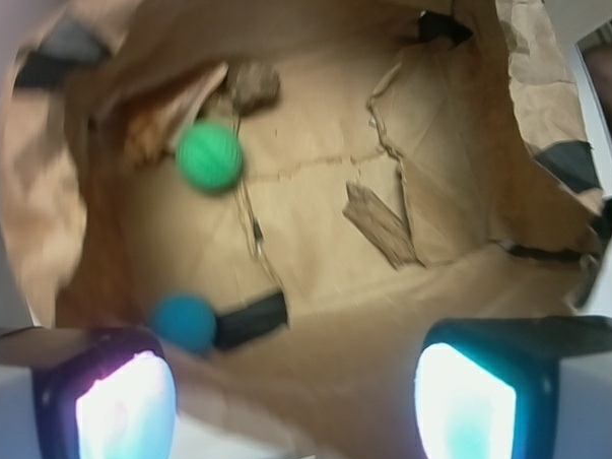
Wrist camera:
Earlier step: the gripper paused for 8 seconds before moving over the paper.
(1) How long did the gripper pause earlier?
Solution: 8 seconds
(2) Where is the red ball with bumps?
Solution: There's no red ball; the bumpy one is green.
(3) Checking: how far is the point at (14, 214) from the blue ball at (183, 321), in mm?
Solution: 99
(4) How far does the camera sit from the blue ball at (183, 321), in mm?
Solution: 185
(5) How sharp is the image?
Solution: It is rather soft and slightly blurry, with bright glare on the gripper's fingertips.
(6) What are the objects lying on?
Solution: Crumpled brown paper
